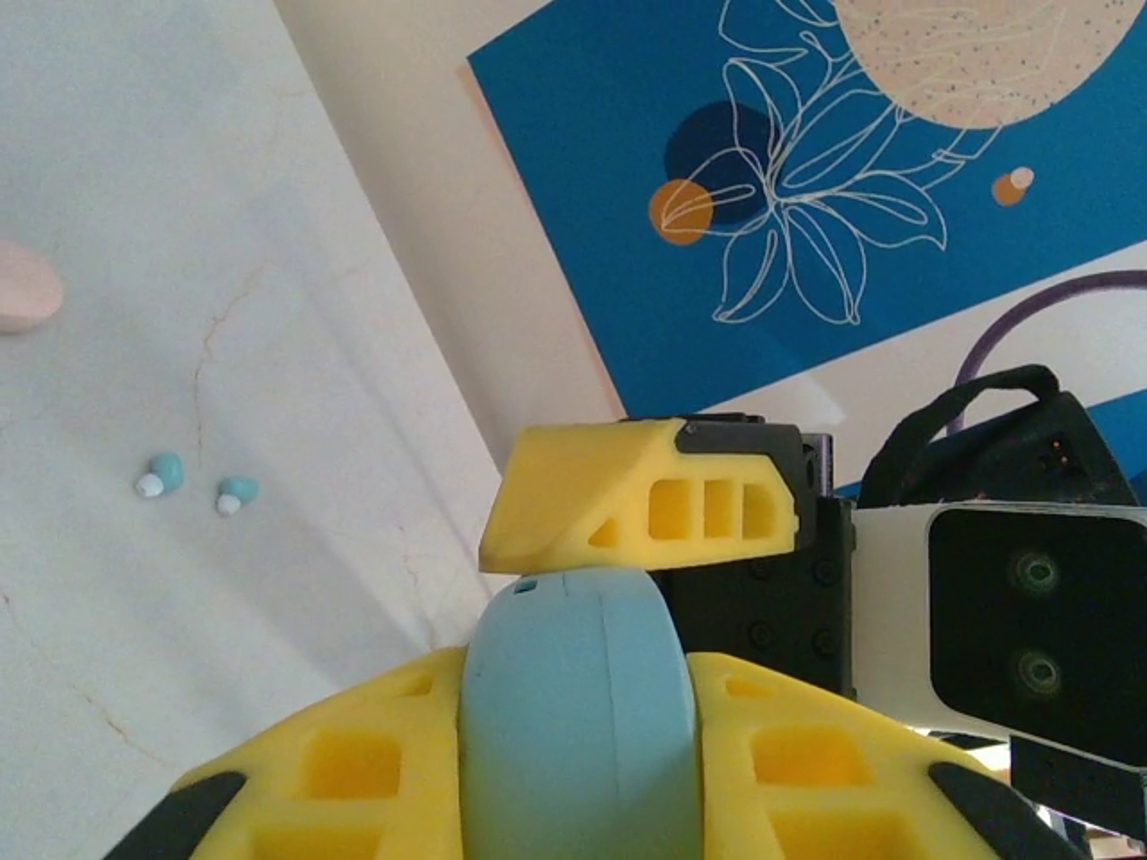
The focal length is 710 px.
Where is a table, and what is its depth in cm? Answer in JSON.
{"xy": [108, 715], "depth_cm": 31.9}
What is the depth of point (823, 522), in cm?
15.7
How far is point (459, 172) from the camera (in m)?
0.729
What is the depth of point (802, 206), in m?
0.650
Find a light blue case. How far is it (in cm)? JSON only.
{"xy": [577, 715], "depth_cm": 7.4}
